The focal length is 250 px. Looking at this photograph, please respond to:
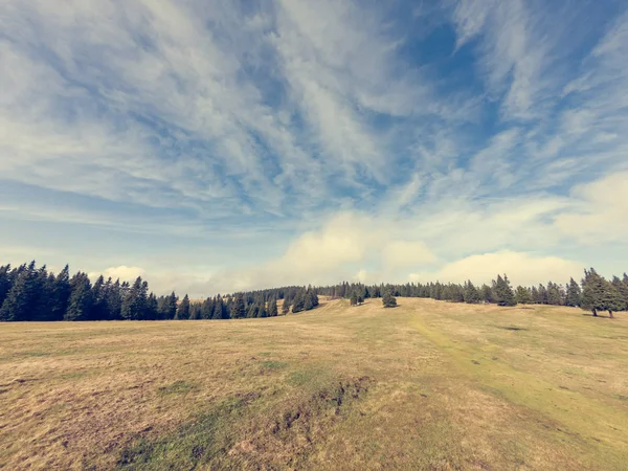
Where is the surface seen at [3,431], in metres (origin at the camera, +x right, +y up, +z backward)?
(-13.47, -8.52, -10.85)

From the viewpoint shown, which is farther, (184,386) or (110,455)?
(184,386)

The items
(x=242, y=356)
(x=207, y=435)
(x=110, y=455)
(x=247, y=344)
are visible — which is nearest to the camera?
(x=110, y=455)

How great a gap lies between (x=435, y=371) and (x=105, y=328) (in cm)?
5137

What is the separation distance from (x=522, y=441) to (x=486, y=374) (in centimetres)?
1339

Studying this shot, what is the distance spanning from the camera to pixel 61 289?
79375mm

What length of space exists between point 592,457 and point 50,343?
45.1 m

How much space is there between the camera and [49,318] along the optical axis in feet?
247

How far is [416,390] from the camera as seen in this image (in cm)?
1978

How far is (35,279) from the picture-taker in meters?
74.5

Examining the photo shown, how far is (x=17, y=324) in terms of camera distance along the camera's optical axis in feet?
163

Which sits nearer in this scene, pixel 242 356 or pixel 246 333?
pixel 242 356

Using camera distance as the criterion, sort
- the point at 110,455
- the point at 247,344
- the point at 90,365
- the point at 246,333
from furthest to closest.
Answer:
1. the point at 246,333
2. the point at 247,344
3. the point at 90,365
4. the point at 110,455

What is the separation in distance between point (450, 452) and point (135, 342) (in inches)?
1324

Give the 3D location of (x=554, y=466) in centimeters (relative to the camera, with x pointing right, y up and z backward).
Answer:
(1089, -1046, -1134)

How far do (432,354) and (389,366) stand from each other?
9.78 m

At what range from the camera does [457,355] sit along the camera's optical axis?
32.1 m

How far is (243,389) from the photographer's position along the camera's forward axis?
1742 cm

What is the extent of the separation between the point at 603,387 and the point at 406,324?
131 feet

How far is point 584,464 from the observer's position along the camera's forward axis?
11.6m

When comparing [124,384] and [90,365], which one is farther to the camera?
[90,365]

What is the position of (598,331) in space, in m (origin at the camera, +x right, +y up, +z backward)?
(53.06, -17.88, -46.69)

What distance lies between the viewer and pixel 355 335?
4584 centimetres
